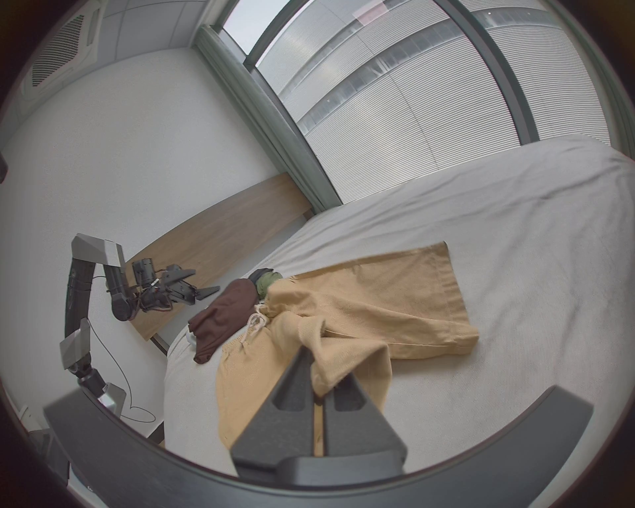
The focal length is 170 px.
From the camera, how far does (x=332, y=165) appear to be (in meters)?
1.270

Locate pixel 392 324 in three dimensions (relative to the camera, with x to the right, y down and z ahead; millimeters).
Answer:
(86, 80, 178)

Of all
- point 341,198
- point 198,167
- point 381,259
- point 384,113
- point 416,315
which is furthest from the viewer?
point 341,198

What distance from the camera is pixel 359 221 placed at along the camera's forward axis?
705 millimetres

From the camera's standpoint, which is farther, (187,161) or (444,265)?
(187,161)

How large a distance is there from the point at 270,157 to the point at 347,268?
4.615 feet

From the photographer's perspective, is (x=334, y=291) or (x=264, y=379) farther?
(x=334, y=291)

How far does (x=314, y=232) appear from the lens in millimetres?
954

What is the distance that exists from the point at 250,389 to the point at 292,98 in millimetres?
1720

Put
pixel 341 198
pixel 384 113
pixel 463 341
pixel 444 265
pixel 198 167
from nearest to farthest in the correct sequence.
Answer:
1. pixel 463 341
2. pixel 444 265
3. pixel 384 113
4. pixel 198 167
5. pixel 341 198

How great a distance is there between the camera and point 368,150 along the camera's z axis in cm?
105.7

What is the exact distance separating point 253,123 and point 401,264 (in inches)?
63.87

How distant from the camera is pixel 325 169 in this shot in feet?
4.355

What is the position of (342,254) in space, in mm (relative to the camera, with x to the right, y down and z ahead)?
(76, -2, 515)

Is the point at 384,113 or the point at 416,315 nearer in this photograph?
the point at 416,315

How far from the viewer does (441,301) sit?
0.195m

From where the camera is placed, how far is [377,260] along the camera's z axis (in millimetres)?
368

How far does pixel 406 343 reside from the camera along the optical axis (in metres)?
0.164

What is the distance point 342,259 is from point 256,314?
27.5 centimetres

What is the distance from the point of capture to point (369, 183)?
118.4 centimetres

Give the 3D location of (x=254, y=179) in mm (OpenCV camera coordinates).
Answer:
(-504, -609, 1270)

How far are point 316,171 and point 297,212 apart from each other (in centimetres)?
35.8

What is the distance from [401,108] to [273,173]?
3.638 ft
